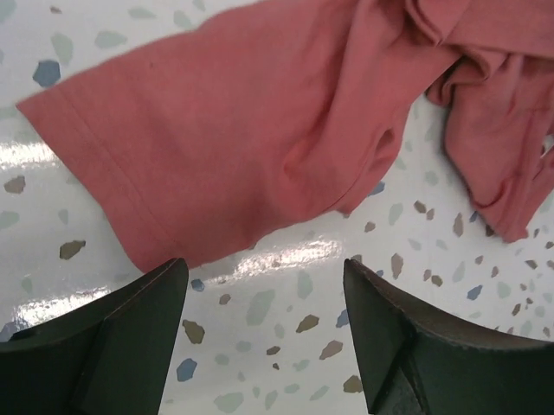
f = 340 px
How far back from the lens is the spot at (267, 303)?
The depth is 0.237 meters.
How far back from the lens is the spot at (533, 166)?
The depth is 0.277 meters.
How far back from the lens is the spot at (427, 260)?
The depth is 0.284 meters.
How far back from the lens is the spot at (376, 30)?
The depth is 0.205 meters.
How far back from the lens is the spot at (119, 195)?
The depth is 0.186 meters.
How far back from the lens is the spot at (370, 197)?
The depth is 0.261 meters.
